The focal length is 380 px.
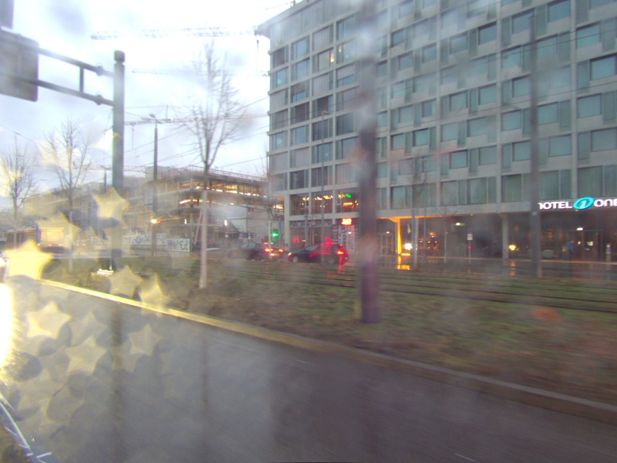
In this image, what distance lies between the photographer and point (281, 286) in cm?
1113

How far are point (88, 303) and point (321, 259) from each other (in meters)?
13.8

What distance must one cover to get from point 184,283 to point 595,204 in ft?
104

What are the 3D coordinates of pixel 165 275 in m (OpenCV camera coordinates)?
(-5.62, 1.70, 15.28)

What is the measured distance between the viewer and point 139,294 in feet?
31.7

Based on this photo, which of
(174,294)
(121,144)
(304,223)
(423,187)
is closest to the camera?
(174,294)

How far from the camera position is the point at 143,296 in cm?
920

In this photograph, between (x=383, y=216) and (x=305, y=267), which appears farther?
(x=383, y=216)

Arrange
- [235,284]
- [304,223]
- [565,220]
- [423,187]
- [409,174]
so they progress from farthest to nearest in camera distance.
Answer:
[304,223] > [409,174] > [565,220] > [423,187] > [235,284]

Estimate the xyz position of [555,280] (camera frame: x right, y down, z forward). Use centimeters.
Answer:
(870, 167, 1332)

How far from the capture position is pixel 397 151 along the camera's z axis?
41.7 metres

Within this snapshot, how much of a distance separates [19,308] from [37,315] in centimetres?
127

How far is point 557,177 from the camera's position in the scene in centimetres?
3161

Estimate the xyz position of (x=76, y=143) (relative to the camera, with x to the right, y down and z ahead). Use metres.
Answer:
(-9.68, -3.57, 16.30)

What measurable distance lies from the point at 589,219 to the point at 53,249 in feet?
182

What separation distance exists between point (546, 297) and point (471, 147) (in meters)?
31.0

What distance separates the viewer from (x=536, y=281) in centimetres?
1246

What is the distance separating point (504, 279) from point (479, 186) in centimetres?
1834

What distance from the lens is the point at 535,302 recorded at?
7.79 metres

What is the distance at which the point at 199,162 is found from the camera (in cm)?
988

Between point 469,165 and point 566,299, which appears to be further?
point 469,165

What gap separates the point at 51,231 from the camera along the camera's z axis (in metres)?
46.5

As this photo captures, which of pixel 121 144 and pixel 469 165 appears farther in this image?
pixel 469 165
